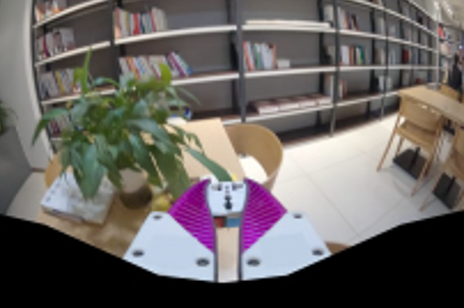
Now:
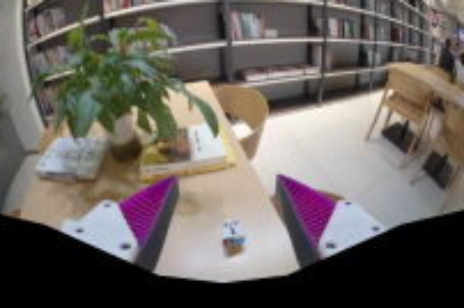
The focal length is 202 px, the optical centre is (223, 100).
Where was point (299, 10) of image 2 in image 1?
[311, 38]
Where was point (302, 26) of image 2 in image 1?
[314, 55]
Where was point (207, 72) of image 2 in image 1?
[219, 103]
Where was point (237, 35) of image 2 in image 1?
[250, 66]
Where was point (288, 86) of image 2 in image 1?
[300, 116]
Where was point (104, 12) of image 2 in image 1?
[114, 38]
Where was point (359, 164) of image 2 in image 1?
[370, 194]
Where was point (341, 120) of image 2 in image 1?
[353, 150]
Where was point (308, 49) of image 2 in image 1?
[321, 79]
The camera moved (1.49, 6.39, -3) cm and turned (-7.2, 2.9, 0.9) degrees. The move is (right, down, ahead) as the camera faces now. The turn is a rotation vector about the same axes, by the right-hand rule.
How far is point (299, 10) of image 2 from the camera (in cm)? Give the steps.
In image 1: (311, 38)
Lens distortion: too large to triangulate
Estimated depth: about 202.9 cm
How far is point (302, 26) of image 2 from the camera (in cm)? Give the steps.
In image 1: (314, 55)
Lens distortion: too large to triangulate
Estimated depth: about 211.5 cm
